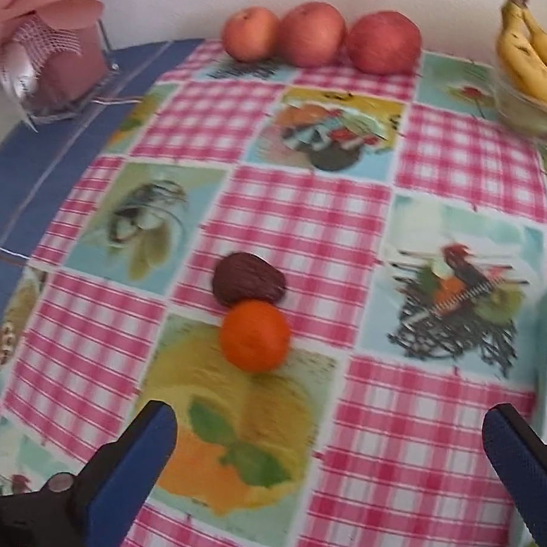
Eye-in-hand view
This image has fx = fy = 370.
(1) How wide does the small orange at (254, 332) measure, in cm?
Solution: 3.7
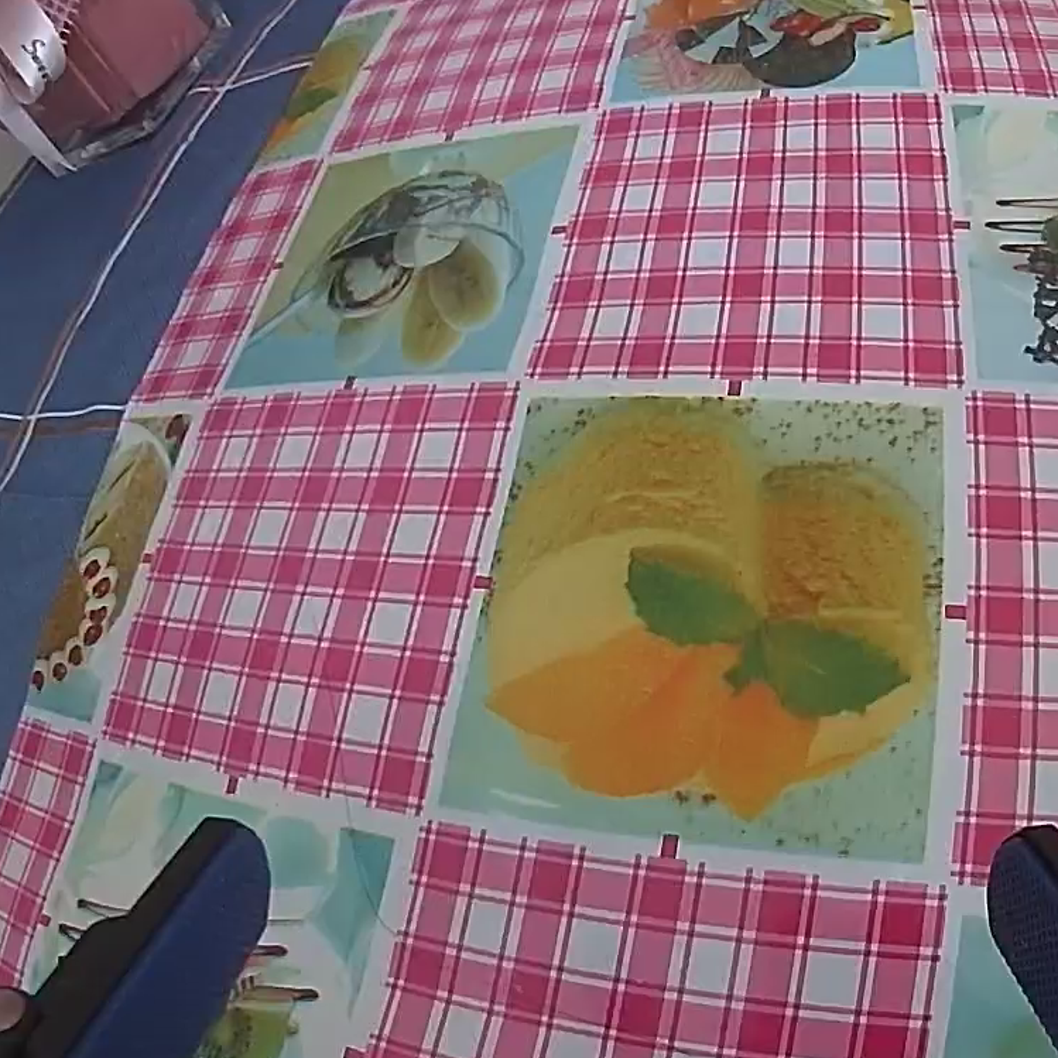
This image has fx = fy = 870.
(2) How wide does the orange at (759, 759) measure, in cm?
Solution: 2.1
